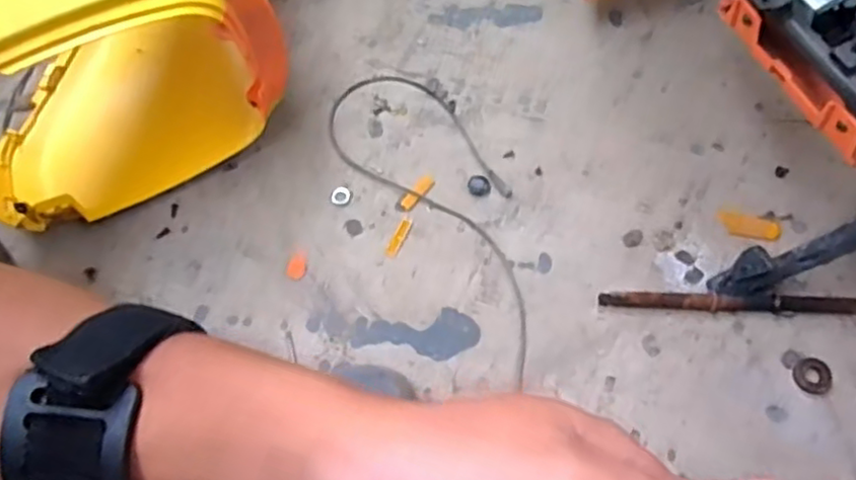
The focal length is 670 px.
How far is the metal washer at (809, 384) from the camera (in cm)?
65.4
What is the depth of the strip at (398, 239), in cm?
73.9
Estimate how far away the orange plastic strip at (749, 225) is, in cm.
72.0
